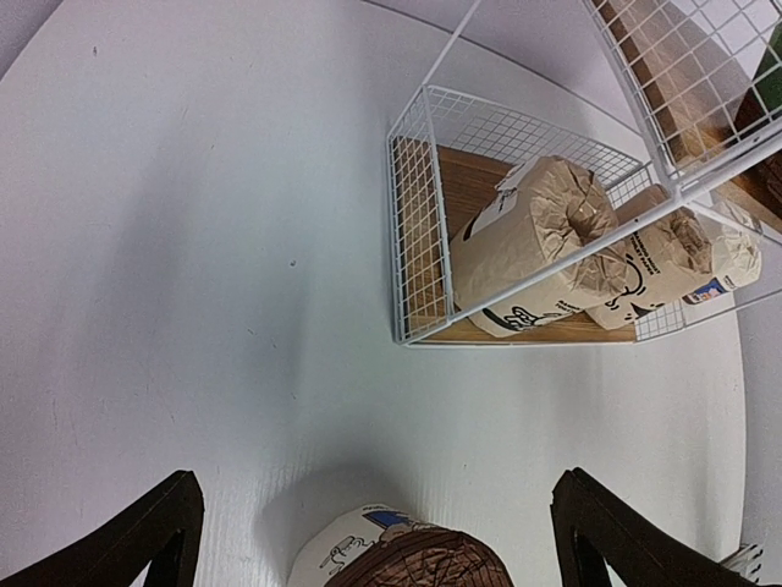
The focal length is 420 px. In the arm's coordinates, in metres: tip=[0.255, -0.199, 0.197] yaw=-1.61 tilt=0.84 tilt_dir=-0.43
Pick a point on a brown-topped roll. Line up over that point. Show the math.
Brown-topped roll: at (409, 564)
Where the gripper would land: (266, 445)
Error right in the image ≈ 0.053 m
Error up in the image ≈ -0.052 m
Image right, in the arm's axes = (cos(yaw), sin(yaw)) = (cos(-1.61), sin(-1.61)) = (-0.039, -0.999)
Image up, in the arm's axes = (-sin(yaw), cos(yaw)) = (0.999, -0.039)
Move = error right × image right + error up × image up = 0.053 × (-0.039, -0.999) + (-0.052) × (0.999, -0.039) = (-0.054, -0.051) m
New position = tip + move = (0.255, -0.199) + (-0.054, -0.051) = (0.201, -0.250) m
Length of the move = √((-0.054)² + (-0.051)²) = 0.074 m
Lined up before moving (within 0.02 m)? 0.074 ≥ 0.02, so no
